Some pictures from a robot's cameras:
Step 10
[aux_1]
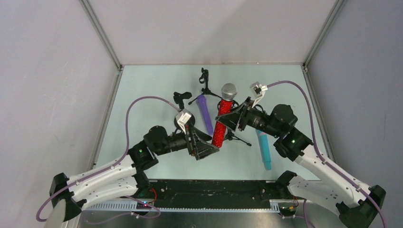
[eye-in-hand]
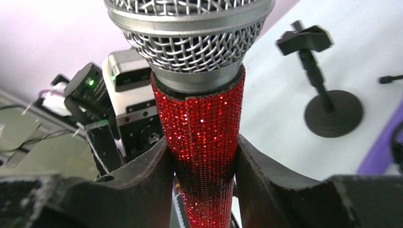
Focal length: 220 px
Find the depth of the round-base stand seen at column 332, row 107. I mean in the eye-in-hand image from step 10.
0.424 m.
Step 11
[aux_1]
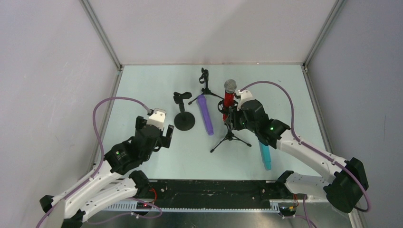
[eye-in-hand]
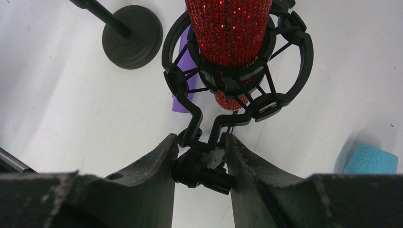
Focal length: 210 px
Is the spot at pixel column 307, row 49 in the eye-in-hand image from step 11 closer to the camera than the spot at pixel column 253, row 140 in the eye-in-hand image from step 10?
Yes.
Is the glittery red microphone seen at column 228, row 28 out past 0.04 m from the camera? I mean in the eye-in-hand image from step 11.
Yes.
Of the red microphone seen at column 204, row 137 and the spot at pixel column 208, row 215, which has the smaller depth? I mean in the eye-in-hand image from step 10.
The red microphone seen at column 204, row 137.
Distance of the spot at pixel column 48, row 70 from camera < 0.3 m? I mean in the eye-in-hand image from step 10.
No.
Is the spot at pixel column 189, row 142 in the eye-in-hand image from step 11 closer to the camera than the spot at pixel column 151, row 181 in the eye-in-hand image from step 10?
No.
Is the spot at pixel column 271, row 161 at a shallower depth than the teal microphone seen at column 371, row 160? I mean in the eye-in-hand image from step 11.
No.
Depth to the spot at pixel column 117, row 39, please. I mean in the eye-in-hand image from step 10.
0.668 m.
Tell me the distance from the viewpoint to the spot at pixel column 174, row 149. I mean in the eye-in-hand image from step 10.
0.107 m.
